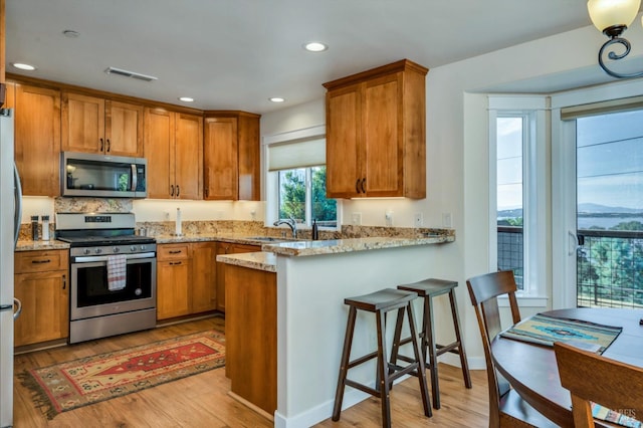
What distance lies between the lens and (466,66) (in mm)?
3148

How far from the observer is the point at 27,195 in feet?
12.3

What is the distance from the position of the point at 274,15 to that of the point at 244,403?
2.45 m

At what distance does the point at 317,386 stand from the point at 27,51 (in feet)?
10.6

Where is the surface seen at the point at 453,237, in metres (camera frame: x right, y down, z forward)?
(1.06, 0.19, 3.20)

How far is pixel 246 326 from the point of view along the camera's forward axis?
8.32 feet

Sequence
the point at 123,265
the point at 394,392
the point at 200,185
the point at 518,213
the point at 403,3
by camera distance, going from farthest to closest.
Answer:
the point at 200,185 > the point at 123,265 > the point at 518,213 > the point at 394,392 > the point at 403,3

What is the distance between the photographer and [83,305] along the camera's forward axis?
372 cm

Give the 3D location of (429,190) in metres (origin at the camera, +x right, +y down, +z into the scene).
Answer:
(0.91, -0.20, 3.37)

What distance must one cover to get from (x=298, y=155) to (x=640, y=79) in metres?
3.11

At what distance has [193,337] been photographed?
3.92 metres

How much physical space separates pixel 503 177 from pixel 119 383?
335 cm

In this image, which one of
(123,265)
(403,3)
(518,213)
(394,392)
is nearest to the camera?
(403,3)

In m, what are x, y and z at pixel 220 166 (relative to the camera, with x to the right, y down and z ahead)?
(-1.26, -0.60, 4.97)

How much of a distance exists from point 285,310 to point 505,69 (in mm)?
2350

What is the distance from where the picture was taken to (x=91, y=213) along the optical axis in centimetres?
428

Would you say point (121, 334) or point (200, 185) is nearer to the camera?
point (121, 334)

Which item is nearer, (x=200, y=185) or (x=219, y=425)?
(x=219, y=425)

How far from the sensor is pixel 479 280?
1.79 meters

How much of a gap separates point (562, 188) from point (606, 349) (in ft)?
6.75

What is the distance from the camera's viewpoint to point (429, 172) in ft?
11.1

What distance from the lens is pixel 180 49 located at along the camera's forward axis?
2.99 m

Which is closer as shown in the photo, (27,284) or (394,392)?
(394,392)
